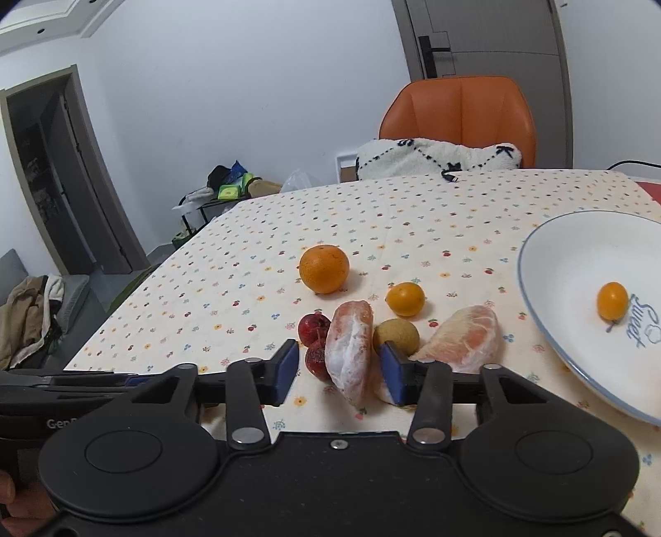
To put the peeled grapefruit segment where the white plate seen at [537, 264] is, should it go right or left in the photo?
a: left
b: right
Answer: b
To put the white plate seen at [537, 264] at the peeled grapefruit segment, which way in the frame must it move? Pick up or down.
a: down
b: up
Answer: a
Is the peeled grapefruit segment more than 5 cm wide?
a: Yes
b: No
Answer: b
